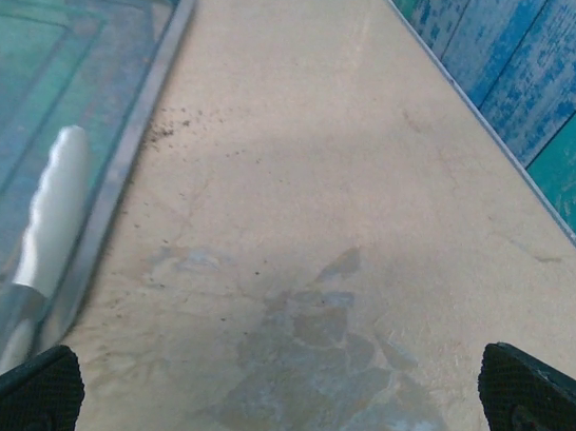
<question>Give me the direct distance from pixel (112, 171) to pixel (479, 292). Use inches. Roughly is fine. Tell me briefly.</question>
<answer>Looks like 9 inches.</answer>
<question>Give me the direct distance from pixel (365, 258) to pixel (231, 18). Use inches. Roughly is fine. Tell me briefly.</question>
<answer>Looks like 10 inches.</answer>
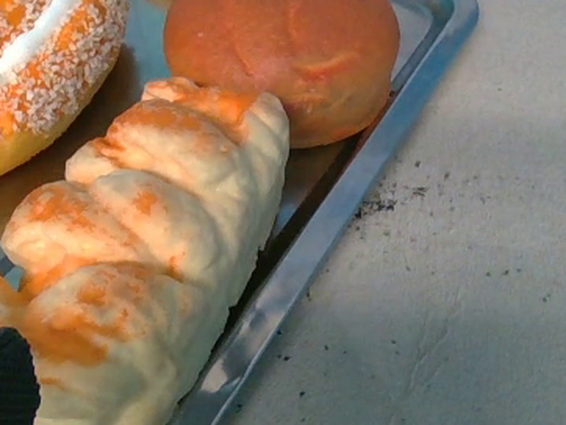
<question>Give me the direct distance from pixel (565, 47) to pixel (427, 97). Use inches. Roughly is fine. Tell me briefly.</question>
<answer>Looks like 4 inches.</answer>
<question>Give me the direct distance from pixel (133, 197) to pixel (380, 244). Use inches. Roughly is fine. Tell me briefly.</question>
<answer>Looks like 4 inches.</answer>
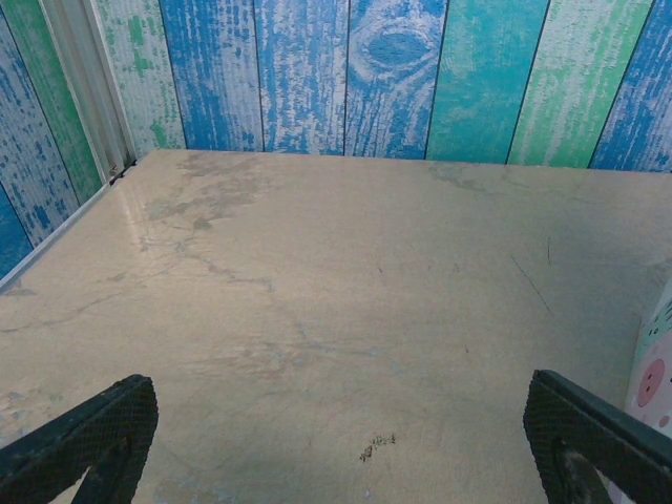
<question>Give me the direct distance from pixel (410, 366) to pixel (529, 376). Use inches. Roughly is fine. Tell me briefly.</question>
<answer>Looks like 3 inches.</answer>
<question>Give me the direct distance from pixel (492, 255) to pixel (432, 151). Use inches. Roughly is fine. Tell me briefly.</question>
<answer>Looks like 8 inches.</answer>
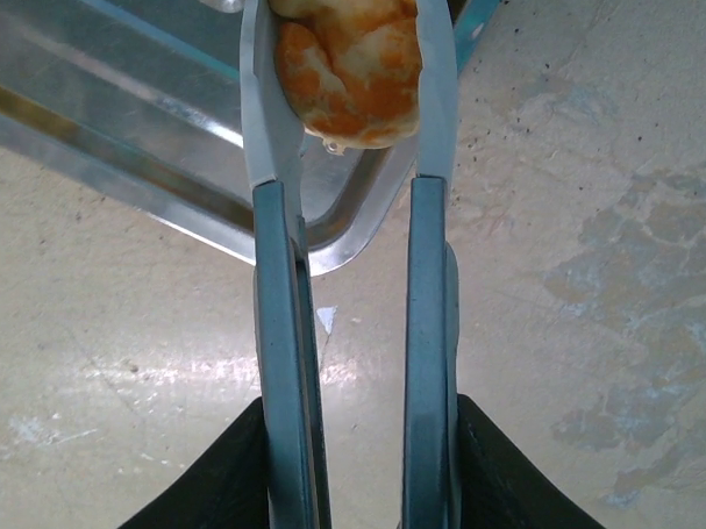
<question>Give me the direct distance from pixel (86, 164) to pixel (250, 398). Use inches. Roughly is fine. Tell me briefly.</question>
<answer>Looks like 5 inches.</answer>
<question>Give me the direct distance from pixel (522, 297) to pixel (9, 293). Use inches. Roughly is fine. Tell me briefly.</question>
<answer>Looks like 9 inches.</answer>
